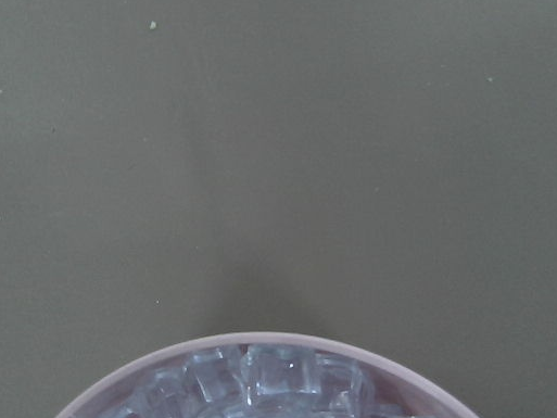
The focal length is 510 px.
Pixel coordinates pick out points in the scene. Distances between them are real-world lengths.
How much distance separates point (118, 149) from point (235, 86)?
0.071 m

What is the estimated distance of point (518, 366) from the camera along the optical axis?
25.2cm

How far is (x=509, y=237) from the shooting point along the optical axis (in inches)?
10.10

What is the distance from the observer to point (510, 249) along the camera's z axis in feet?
0.841

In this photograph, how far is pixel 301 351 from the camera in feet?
0.621

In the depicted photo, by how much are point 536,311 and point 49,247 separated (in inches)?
10.03

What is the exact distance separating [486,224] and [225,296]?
138mm

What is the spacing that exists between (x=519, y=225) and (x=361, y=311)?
90 mm

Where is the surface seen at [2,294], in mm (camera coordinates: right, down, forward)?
(-151, 47, 268)

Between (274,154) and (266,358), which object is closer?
(266,358)

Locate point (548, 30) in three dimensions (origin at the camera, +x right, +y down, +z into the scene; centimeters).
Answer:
(13.5, -8.9, 26.2)

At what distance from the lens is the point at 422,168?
26.1 centimetres

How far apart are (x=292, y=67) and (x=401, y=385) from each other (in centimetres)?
16.5

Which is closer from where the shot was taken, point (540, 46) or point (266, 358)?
point (266, 358)

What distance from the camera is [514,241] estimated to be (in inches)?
10.09

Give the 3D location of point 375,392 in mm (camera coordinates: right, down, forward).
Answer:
(38, 72, 196)

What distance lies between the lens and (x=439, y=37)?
26.5 centimetres

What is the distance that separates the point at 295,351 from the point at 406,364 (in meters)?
0.092

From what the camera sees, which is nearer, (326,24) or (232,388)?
(232,388)

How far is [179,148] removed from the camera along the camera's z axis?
0.269 metres

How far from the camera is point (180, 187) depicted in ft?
0.877
